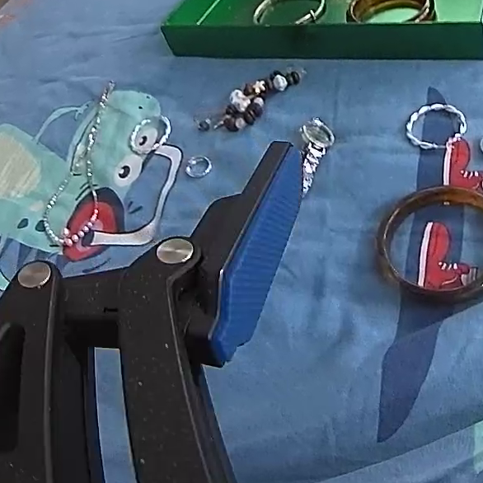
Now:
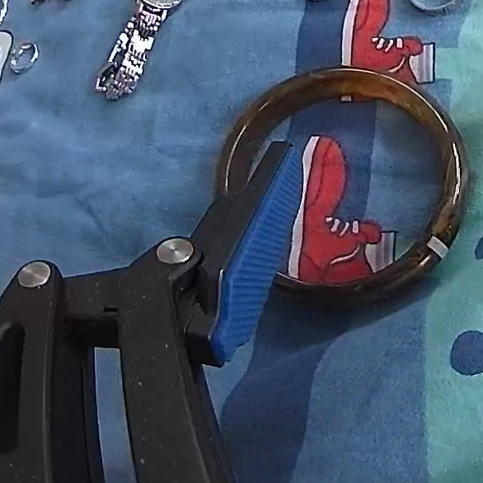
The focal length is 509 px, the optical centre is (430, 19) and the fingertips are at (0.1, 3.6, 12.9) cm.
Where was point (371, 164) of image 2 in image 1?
[463, 236]
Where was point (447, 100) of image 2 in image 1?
out of view
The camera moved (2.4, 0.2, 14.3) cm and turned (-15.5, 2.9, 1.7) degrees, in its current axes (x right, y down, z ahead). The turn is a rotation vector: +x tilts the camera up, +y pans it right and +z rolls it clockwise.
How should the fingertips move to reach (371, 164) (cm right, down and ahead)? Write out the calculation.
In image 1: (463, 236)
Lens distortion: too large to triangulate
Estimated depth ≈ 14.5 cm
Right of the camera ≈ -1.7 cm
Down from the camera ≈ 4.3 cm
Offset = (right, down, depth) - fingertips = (-1.7, 4.3, 14.5) - (0.1, 3.6, 12.9) = (-1.8, 0.7, 1.6) cm
Would the fingertips close on that exact spot? maybe
